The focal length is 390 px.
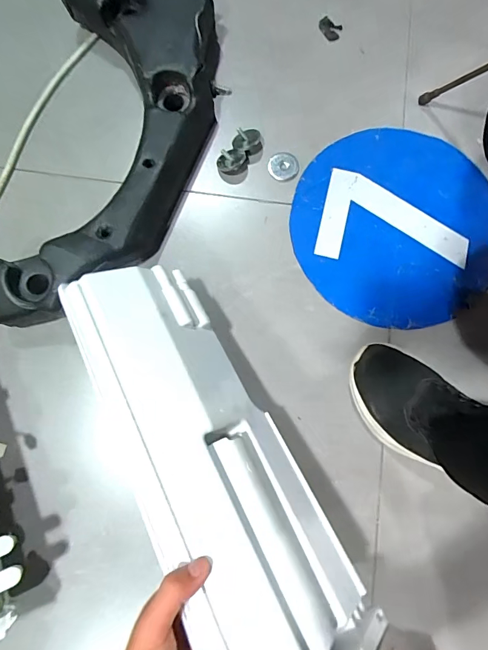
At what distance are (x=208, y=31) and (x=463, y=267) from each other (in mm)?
473

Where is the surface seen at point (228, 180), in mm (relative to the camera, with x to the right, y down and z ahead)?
(-21, -201, 548)

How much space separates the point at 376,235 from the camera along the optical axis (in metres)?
0.532

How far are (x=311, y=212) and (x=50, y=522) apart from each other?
1.667 ft

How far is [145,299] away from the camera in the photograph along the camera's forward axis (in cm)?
40.2

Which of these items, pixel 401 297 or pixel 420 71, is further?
pixel 420 71

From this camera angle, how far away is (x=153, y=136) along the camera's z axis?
508mm

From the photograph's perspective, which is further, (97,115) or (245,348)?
(97,115)

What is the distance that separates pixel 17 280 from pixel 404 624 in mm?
598

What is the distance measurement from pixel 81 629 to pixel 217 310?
1.303 ft

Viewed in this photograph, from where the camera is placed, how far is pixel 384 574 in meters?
0.460

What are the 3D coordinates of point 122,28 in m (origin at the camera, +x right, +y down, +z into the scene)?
(-0.158, -0.386, 0.513)

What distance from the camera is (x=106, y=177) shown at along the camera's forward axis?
568 mm

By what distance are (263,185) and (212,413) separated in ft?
1.106

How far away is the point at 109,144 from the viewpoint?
580 mm

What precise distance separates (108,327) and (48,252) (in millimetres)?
157

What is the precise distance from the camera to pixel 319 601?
12.55 inches

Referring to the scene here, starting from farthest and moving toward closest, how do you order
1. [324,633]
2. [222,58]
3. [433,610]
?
[222,58], [433,610], [324,633]

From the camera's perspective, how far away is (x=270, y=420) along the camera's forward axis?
42.5cm

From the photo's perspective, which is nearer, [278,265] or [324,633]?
[324,633]

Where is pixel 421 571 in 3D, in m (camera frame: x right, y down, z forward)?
(0.210, 0.290, 0.463)

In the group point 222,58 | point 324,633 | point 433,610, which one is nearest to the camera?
point 324,633

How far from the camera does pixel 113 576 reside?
468mm
